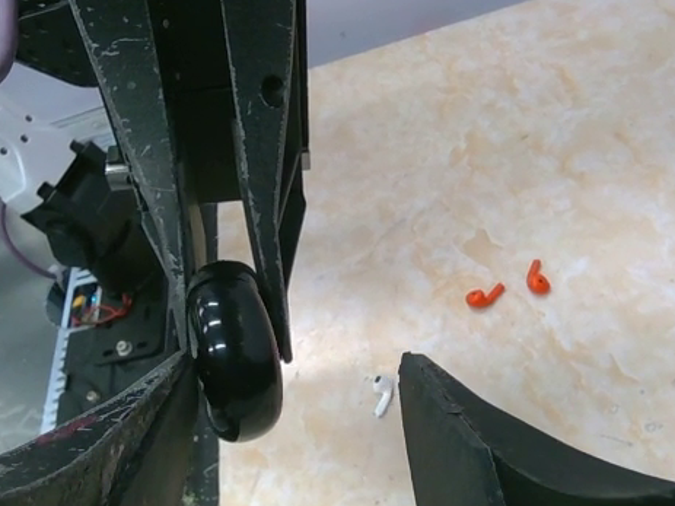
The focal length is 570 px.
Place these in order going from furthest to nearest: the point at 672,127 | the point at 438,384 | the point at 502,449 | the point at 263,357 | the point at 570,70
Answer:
the point at 570,70 → the point at 672,127 → the point at 263,357 → the point at 438,384 → the point at 502,449

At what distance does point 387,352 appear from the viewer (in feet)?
1.502

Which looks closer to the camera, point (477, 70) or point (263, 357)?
point (263, 357)

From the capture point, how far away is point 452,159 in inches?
22.24

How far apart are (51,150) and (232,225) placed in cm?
19.2

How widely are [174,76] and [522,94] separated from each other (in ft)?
1.595

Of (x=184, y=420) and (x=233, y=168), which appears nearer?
(x=184, y=420)

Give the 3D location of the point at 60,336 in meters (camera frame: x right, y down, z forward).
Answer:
(-0.274, 0.082, 0.550)

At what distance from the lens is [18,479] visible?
70 mm

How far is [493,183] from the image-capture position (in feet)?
1.755

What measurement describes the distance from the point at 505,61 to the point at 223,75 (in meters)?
0.514

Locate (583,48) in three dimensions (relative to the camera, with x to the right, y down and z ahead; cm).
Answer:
(25.6, -21.2, 61.2)

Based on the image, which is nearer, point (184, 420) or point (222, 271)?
point (184, 420)

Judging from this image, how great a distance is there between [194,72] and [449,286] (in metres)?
0.337

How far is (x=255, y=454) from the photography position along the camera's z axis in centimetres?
43.4

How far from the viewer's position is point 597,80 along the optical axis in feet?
1.899

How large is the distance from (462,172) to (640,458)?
28.9cm

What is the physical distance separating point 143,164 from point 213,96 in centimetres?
4.0

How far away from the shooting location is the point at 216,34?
17.8cm

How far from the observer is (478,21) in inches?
26.96

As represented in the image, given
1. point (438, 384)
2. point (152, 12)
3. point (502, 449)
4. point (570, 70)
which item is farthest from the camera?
point (570, 70)

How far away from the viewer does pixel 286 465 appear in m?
0.422

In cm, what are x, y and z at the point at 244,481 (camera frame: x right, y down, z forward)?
(-7.1, 17.4, 42.2)
